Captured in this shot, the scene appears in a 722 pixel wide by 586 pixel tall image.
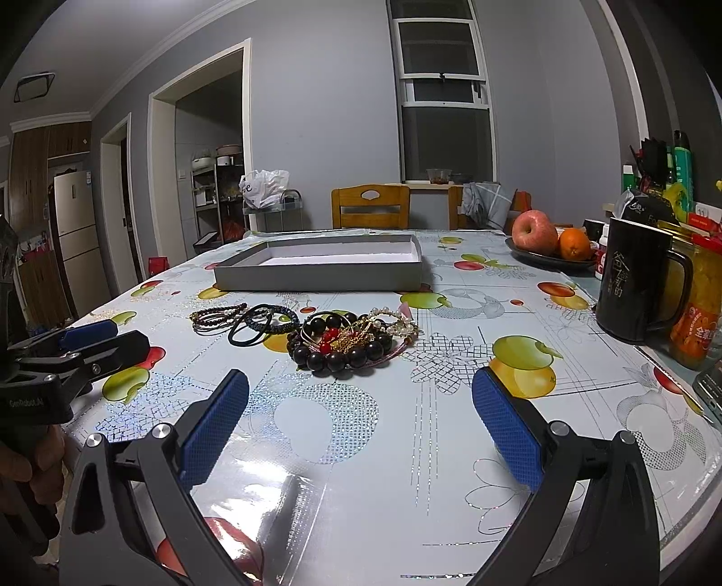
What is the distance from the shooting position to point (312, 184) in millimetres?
1497

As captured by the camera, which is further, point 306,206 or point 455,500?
point 306,206

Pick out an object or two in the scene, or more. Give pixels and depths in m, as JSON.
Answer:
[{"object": "plate", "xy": [541, 261], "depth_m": 0.405}, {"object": "tablecloth", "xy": [451, 428], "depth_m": 0.138}, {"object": "apple", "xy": [534, 231], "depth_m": 0.400}, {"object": "grey box", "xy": [316, 270], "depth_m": 0.342}, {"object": "jewelry", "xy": [312, 334], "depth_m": 0.236}, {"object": "orange", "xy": [573, 244], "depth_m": 0.371}]

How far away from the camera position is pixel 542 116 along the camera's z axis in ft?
3.390

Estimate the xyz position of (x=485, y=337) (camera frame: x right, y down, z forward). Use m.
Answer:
(0.113, 0.037, 0.226)

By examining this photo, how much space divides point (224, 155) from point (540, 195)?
272.9cm

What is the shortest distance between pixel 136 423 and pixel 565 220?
1612 millimetres

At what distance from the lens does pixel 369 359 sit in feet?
0.682

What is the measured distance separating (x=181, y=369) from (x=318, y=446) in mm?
145

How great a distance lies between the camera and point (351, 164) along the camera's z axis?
55.44 inches

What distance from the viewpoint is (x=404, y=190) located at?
4.144ft

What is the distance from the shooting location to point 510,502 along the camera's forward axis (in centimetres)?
8.6

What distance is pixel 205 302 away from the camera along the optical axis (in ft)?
1.121

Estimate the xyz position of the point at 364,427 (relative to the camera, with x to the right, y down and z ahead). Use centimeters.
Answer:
(0.4, 7.5, 14.5)

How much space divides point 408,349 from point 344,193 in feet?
4.287

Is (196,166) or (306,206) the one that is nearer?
(306,206)

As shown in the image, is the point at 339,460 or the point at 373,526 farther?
the point at 339,460

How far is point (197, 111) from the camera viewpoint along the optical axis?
2.050m
